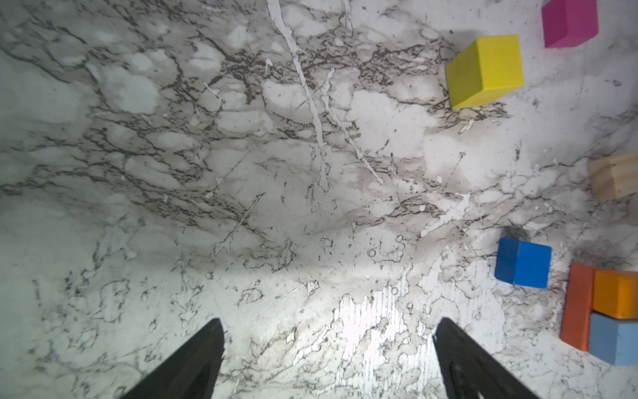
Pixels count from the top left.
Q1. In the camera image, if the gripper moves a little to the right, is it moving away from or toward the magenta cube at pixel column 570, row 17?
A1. toward

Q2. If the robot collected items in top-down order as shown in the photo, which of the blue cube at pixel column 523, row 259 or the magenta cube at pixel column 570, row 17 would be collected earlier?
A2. the magenta cube

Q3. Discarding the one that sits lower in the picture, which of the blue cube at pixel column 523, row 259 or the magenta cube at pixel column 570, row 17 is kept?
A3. the magenta cube

